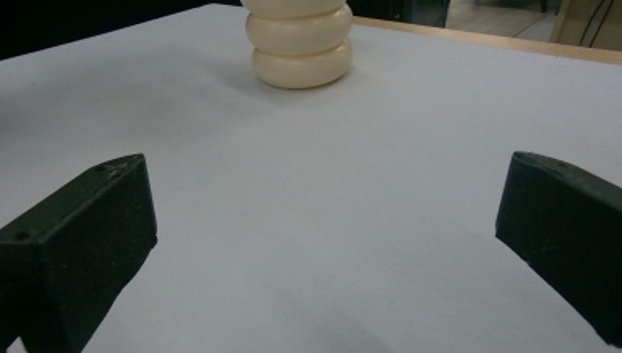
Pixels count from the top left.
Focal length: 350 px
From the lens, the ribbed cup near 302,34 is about 30 cm away.
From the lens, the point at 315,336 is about 15 cm away.
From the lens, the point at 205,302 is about 16 cm away.
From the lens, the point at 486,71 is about 34 cm away.
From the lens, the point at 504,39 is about 45 cm away.
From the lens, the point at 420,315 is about 15 cm away.
